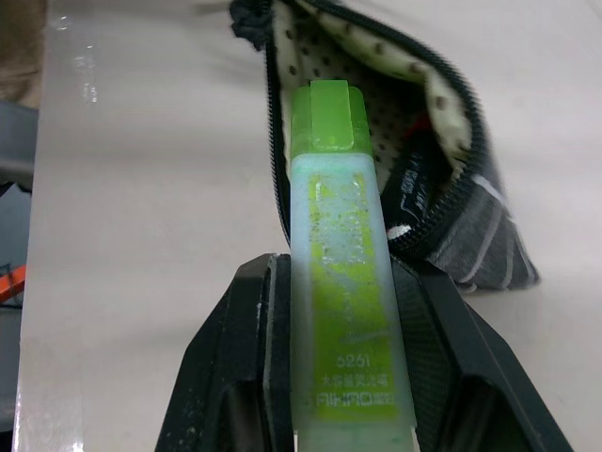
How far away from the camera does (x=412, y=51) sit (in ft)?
0.34

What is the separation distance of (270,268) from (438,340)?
39 mm

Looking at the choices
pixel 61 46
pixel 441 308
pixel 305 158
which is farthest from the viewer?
pixel 61 46

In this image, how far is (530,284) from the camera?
19.4 centimetres

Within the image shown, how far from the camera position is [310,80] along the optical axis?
0.12 m

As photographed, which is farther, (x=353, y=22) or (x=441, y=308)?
(x=353, y=22)

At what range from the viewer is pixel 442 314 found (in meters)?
0.07

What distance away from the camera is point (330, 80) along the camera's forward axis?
10.9 cm

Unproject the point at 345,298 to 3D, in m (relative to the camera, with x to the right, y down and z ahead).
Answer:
(0.010, 0.015, 0.077)

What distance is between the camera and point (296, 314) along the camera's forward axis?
76 mm

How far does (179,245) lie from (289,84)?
0.355ft

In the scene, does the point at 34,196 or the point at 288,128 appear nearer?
the point at 288,128

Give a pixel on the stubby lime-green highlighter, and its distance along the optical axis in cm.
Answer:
(344, 283), 7.9 cm

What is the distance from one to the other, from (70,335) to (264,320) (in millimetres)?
146

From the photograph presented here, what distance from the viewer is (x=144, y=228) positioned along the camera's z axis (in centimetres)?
19.4

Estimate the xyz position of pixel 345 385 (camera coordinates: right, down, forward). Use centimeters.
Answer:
(0.9, 3.0, 6.9)

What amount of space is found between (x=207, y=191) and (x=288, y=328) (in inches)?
5.76

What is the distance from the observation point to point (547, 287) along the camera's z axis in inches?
7.63
